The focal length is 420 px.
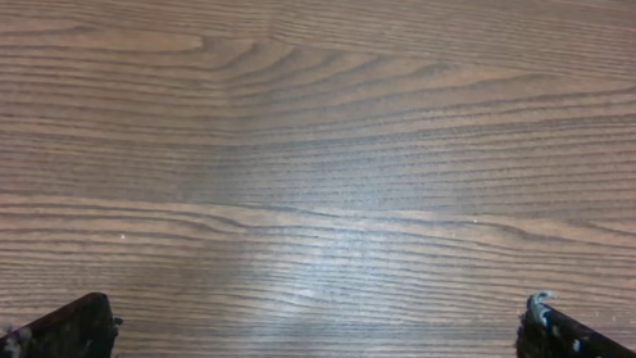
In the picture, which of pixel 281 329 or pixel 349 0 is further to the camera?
pixel 349 0

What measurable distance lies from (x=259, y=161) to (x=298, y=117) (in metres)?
0.04

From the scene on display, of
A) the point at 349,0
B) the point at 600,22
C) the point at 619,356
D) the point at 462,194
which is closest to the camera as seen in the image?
the point at 619,356

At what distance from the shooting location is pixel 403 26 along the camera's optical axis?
327mm

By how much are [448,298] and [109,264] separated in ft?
0.70

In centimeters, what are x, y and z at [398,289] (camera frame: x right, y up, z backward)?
(5.2, -7.2, -27.2)

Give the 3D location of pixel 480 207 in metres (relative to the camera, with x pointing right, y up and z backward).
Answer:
(0.115, -0.020, -0.295)

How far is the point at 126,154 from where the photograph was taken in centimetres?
27.1

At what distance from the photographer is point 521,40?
33.9cm

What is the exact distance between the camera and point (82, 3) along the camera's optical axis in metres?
0.30

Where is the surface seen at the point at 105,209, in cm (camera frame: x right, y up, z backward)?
(-13.2, -1.9, -26.0)

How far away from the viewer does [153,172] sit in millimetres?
271

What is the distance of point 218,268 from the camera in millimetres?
260

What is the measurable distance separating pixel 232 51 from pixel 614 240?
31.2cm

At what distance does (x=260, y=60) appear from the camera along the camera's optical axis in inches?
11.89

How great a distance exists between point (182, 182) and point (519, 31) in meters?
0.29

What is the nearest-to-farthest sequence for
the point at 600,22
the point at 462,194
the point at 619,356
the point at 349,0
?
the point at 619,356 < the point at 462,194 < the point at 349,0 < the point at 600,22

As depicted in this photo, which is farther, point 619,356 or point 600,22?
point 600,22

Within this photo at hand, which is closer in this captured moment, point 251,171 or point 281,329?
point 281,329

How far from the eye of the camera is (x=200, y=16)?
1.003ft

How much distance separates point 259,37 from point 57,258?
7.79 inches

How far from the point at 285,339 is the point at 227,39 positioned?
21.1 centimetres

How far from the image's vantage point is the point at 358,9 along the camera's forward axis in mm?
326
